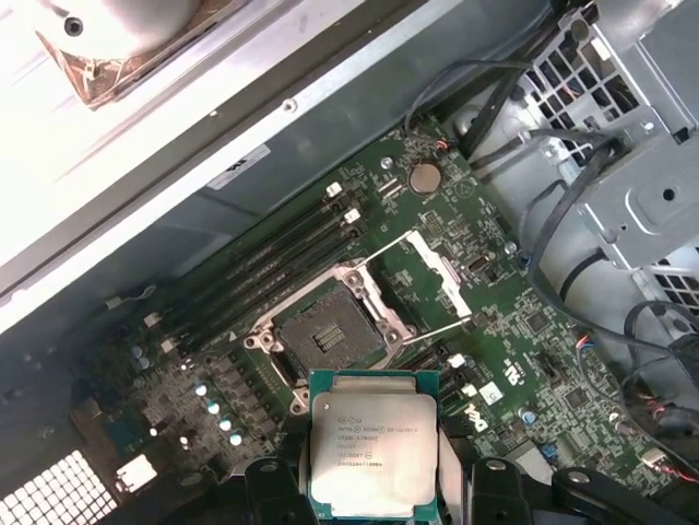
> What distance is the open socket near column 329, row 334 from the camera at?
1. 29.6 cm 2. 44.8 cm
1. 29.6 cm
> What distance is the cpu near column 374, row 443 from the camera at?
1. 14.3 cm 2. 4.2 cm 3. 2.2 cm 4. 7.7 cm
1. 14.3 cm
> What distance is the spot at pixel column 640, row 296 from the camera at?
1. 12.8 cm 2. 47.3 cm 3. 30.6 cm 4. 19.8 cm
3. 30.6 cm
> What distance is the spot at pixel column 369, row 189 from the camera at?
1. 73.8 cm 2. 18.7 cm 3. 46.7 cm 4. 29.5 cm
4. 29.5 cm
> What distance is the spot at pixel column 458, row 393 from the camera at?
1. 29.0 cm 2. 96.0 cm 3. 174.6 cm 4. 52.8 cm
1. 29.0 cm
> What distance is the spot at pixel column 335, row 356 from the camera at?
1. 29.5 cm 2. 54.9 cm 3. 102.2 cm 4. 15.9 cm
1. 29.5 cm
